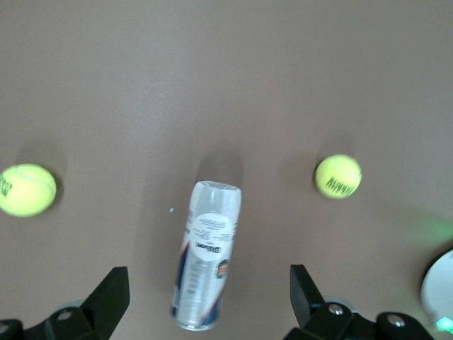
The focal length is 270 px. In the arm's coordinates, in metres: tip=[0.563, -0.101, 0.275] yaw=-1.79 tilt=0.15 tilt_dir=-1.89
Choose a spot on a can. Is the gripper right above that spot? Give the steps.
Can: at (214, 207)
Where the gripper would land: (195, 192)
Gap right in the image ≈ 0.026 m
Gap up in the image ≈ -0.019 m
Image right, in the arm's axes = (cos(yaw), sin(yaw)) = (cos(-1.79), sin(-1.79)) = (-0.217, -0.976)
Image up, in the arm's axes = (-sin(yaw), cos(yaw)) = (0.976, -0.217)
Move = gap right · image right + gap up · image up = 0.026 · (-0.217, -0.976) + (-0.019) · (0.976, -0.217) = (-0.024, -0.021) m
Target = tip + move = (0.563, -0.101) + (-0.024, -0.021) = (0.539, -0.122) m
Length of the move = √((-0.024)² + (-0.021)²) = 0.032 m
Lined up (within 0.02 m)? 0.032 ≥ 0.02, so no
